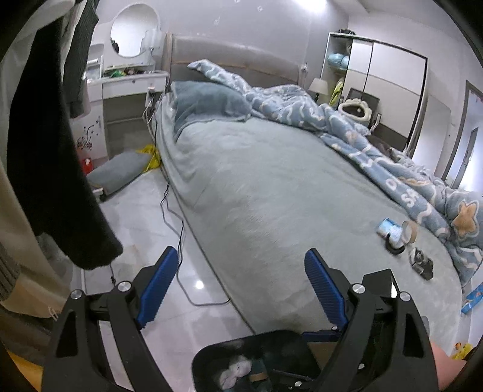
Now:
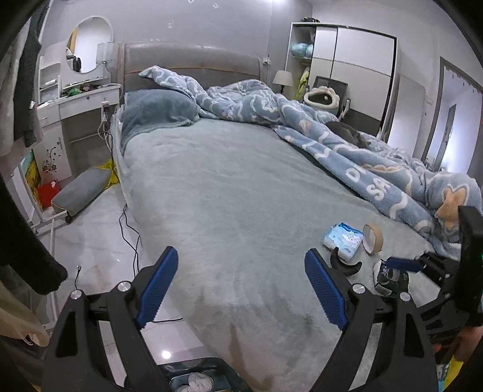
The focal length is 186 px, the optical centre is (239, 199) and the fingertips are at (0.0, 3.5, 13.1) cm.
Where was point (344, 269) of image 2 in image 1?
[392, 250]
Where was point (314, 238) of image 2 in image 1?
[370, 227]
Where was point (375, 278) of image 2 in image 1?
[412, 259]
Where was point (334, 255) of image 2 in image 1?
[387, 239]
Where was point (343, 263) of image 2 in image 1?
[392, 246]
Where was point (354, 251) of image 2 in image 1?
[398, 238]
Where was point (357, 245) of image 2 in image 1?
[400, 235]
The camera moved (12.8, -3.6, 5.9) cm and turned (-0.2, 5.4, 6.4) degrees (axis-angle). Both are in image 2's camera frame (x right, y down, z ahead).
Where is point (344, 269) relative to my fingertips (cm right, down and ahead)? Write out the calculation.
Match in image 1: (392, 250)
Lens distortion: significant, but it mostly cancels in the depth
With the camera's turn undone = (392, 250) rotated by (0.2, -5.4, -6.4) degrees = (369, 231)
Disparity in y = 231 - 269 = -38 px
Pixels from centre = 231 - 199 = 32 px
Depth = (focal length × move down - pixels from centre × move ahead) / disparity = (186 × (-3.6) - 32 × 5.9) / (-38) = (-669.6 - 188.8) / (-38) = -858.4 / (-38) = 22.6 cm
Right of the camera ≈ 15.2 cm
Down from the camera ≈ 10.1 cm
From the fingertips = (right, down, depth) - fingertips = (15.2, 10.1, 22.6) - (0.0, 3.5, 13.1) = (15.2, 6.6, 9.5) cm
Between the fingers? no
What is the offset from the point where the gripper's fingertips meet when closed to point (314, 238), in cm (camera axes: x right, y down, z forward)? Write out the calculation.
Match in image 1: (370, 227)
Lens distortion: too large to triangulate
Depth by eye ≈ 28.2 cm
Right of the camera ≈ 12.2 cm
Down from the camera ≈ 6.2 cm
From the fingertips = (right, down, depth) - fingertips = (12.2, 6.2, 28.2) - (0.0, 3.5, 13.1) = (12.2, 2.7, 15.1) cm
Between the fingers? no
